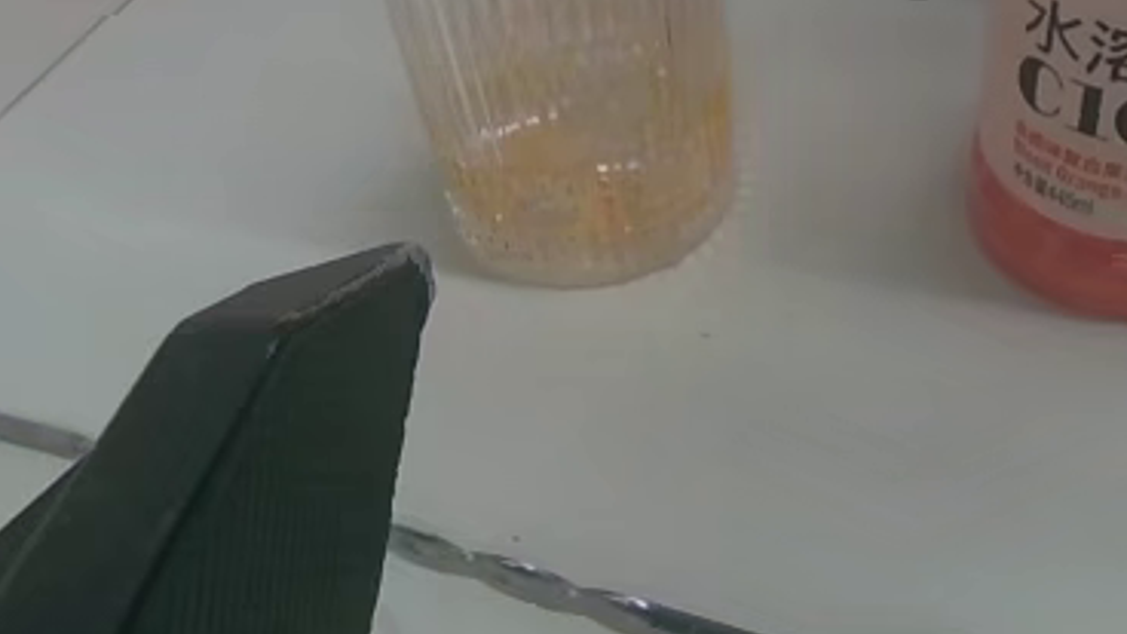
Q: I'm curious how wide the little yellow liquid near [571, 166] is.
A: Approx. 6.5 cm.
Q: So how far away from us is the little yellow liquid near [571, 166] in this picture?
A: Approx. 24.5 cm.
